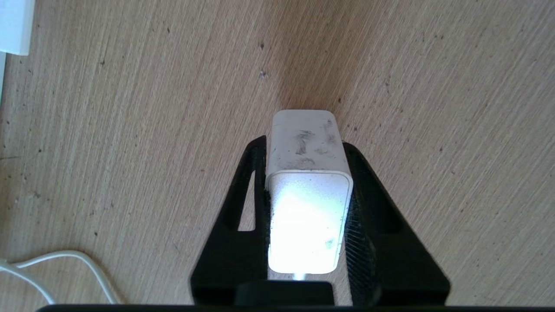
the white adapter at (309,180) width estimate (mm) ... 28
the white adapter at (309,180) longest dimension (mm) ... 67
